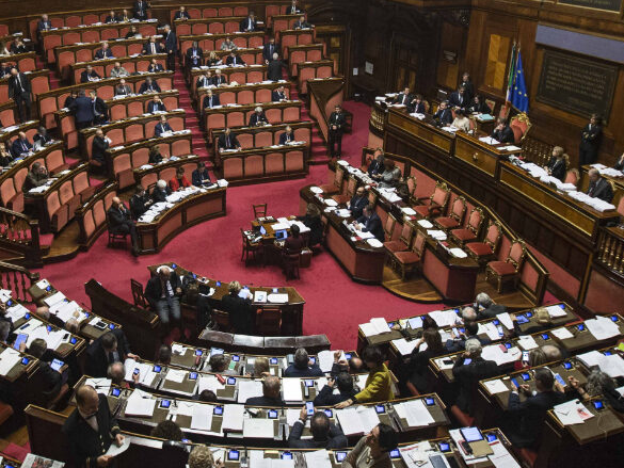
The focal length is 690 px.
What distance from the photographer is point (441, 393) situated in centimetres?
718

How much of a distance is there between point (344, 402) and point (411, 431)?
639 mm

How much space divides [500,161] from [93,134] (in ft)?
23.7

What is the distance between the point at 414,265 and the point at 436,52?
798 cm

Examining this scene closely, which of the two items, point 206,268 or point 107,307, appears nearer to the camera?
point 107,307

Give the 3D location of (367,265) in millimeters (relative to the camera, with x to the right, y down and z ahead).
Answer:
(801, 478, 10382)

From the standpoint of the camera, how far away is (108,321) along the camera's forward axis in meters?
7.58

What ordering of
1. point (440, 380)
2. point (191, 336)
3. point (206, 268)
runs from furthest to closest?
1. point (206, 268)
2. point (191, 336)
3. point (440, 380)

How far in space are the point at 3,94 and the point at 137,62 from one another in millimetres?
3433

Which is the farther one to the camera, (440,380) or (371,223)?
(371,223)

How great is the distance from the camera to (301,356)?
681 cm

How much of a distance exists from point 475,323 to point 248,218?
5.74 metres

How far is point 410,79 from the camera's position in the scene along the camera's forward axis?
17964 mm

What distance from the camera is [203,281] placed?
8.91 metres

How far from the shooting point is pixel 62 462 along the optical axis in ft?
18.0

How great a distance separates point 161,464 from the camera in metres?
5.33

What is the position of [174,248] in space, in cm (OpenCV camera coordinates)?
(-227, 25, 1116)

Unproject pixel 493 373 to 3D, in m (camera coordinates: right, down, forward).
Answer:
(1.76, 1.38, 7.00)

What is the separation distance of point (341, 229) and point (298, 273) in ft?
3.20

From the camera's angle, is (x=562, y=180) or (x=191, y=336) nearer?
(x=191, y=336)

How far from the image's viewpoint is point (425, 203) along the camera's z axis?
1224cm

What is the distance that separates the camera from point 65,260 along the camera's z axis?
1034 centimetres

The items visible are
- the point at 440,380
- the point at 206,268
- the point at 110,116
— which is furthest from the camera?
the point at 110,116
